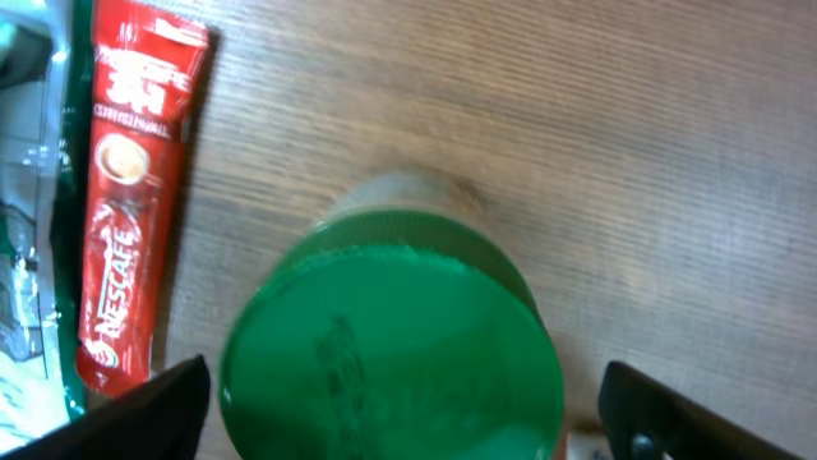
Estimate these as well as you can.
- Own-frame vertical end effector shift toward the green-lidded jar: Up
